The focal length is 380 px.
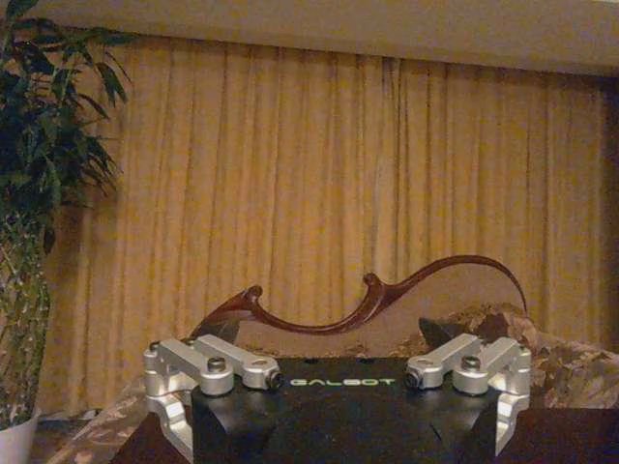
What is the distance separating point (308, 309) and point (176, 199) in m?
1.049

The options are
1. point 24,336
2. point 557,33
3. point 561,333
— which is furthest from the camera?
point 561,333

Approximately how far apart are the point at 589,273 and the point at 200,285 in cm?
256.2

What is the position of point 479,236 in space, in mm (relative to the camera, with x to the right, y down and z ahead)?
(1103, 0, 2492)

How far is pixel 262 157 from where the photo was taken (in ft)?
7.718

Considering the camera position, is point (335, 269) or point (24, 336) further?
point (335, 269)

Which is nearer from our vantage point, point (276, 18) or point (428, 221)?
point (276, 18)

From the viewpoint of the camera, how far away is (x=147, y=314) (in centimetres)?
226.8

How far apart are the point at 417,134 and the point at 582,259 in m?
1.410

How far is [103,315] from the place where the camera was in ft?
7.276

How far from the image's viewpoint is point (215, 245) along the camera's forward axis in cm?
231.6

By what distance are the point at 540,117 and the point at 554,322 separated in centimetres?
138.5

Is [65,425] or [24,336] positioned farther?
[65,425]

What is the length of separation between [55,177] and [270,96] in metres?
1.322

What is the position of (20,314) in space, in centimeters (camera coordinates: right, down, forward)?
(-124.5, 33.6, 161.9)

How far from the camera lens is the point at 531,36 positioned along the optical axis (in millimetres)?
2070

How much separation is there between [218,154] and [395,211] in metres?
1.155

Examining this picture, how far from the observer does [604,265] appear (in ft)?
8.388

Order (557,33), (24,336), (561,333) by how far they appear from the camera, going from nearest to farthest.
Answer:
(24,336) < (557,33) < (561,333)

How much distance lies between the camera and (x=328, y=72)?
242.8 centimetres

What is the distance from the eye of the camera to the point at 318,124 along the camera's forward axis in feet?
7.871

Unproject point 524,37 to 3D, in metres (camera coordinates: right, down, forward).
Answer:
(1.179, -1.101, 2.086)

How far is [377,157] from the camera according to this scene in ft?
7.957
